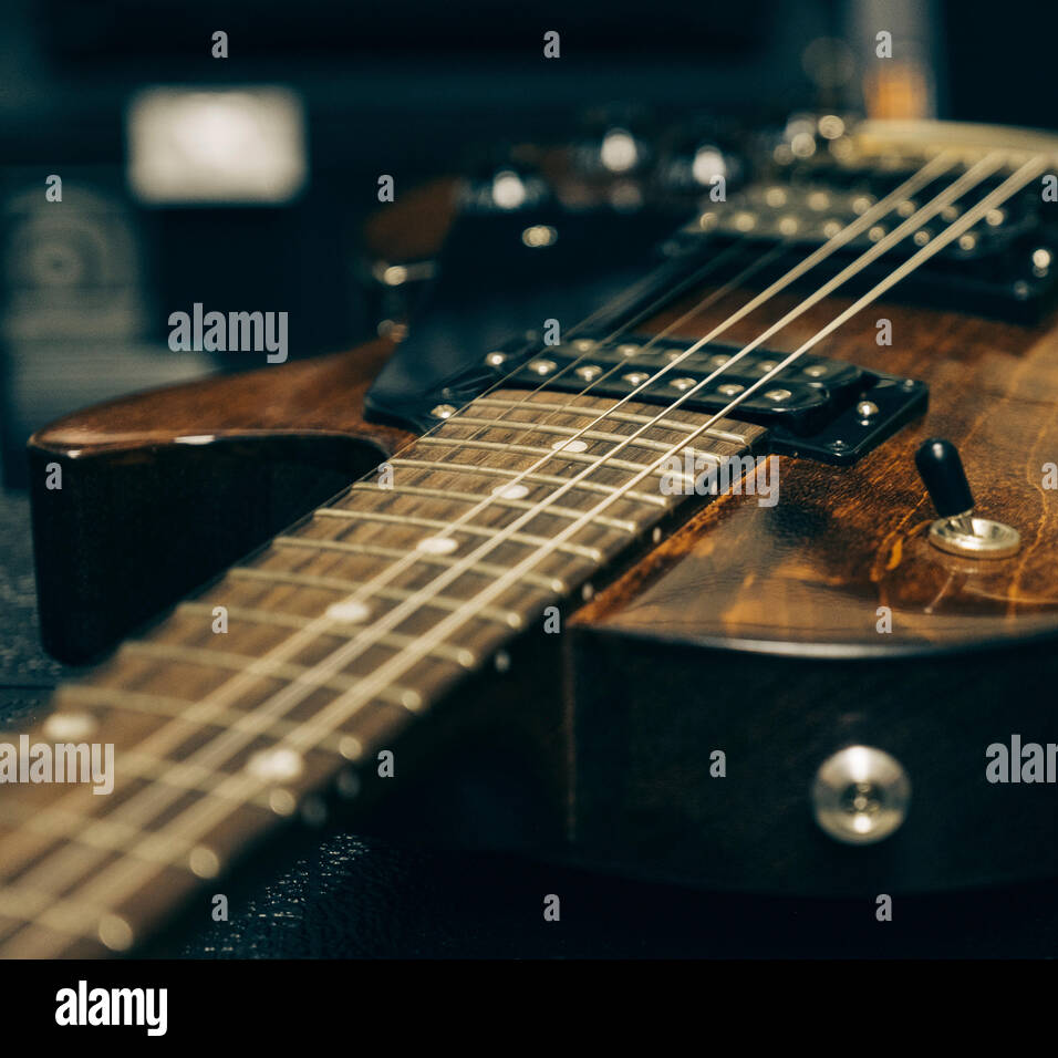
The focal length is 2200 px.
- the fret wire at (183, 705) camera distance: 31 cm.
- the guitar string at (521, 568) depth from viewpoint: 34 cm.
- longest side of the fret wire at (183, 705): 4 cm.
